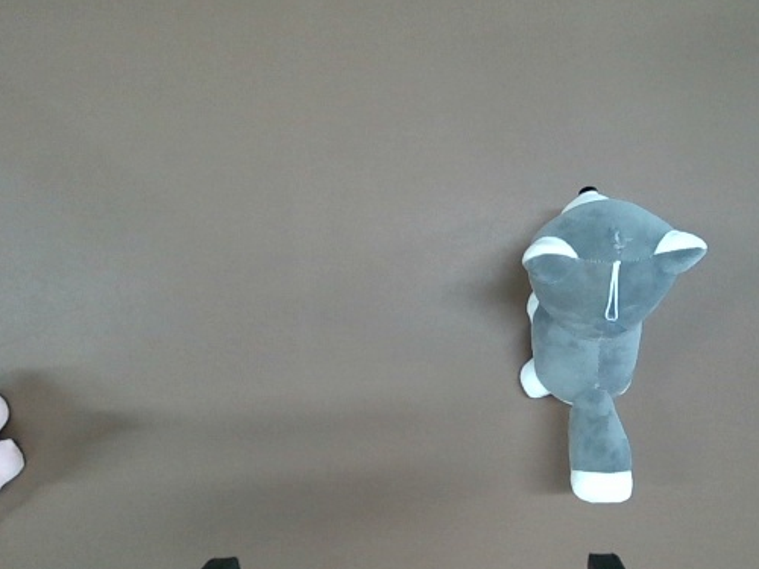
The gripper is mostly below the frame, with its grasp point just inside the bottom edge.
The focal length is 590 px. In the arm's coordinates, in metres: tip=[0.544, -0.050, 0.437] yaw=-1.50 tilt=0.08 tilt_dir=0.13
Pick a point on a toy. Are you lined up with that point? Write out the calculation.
Toy: pixel (607, 258)
Going straight down, the gripper lands at: (442, 393)
Gap right in the picture: about 0.130 m
Gap up in the picture: about 0.118 m
Picture right, in the arm's axes = (cos(yaw), sin(yaw)) = (cos(-1.50), sin(-1.50)) = (0.071, -0.997)
Picture up, in the arm's axes = (-sin(yaw), cos(yaw)) = (0.997, 0.071)
Move = gap right * picture right + gap up * picture up = 0.130 * (0.071, -0.997) + 0.118 * (0.997, 0.071) = (0.127, -0.121) m
Goal = tip + move = (0.544, -0.050) + (0.127, -0.121) = (0.671, -0.171) m
Distance to move = sqrt(0.127^2 + (-0.121)^2) = 0.175 m
Lined up (within 0.02 m)? 0.175 >= 0.02, so no
